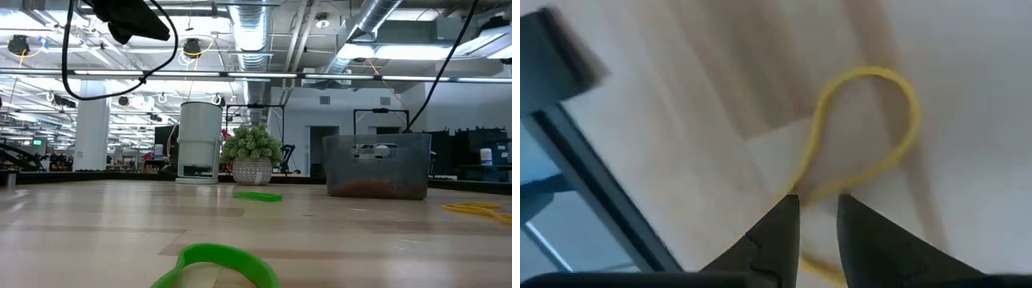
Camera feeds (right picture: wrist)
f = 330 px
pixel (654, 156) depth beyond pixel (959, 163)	2 centimetres
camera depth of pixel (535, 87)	11 centimetres
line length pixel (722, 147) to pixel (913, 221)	8 centimetres
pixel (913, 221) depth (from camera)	12 centimetres
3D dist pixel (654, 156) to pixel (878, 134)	8 centimetres
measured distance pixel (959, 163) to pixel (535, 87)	14 centimetres
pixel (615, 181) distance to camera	14 centimetres
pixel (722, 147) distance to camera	12 centimetres
